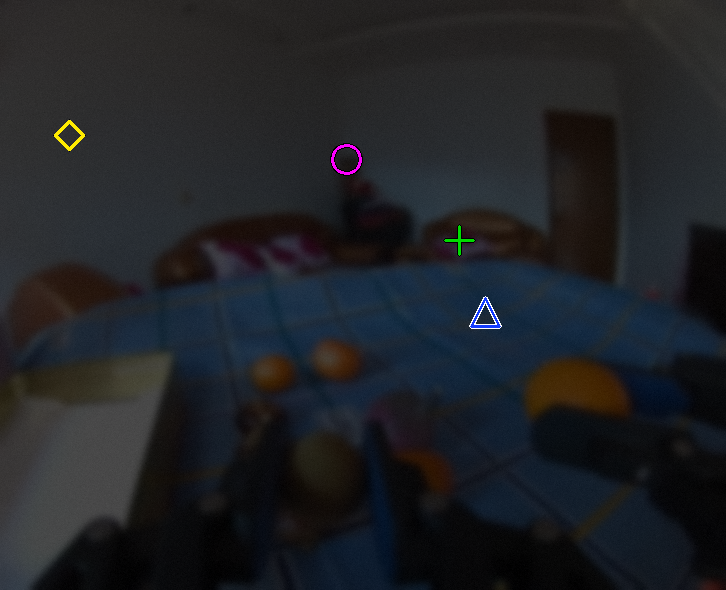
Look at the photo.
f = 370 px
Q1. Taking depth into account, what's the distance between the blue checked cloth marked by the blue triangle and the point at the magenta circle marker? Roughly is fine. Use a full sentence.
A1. The real-world distance between the blue checked cloth marked by the blue triangle and the point at the magenta circle marker is approximately 459 centimeters.

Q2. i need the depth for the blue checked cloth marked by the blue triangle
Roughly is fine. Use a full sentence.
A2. The camera sees the blue checked cloth marked by the blue triangle at a depth of 52 centimeters.

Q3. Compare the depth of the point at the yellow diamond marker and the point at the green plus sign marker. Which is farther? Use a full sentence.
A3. Seen from the camera, of the point at the yellow diamond marker and the point at the green plus sign marker the further one is the point at the green plus sign marker.

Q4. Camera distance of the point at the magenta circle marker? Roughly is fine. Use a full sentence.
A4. Relative to the camera, the point at the magenta circle marker sits at a depth of 472 centimeters.

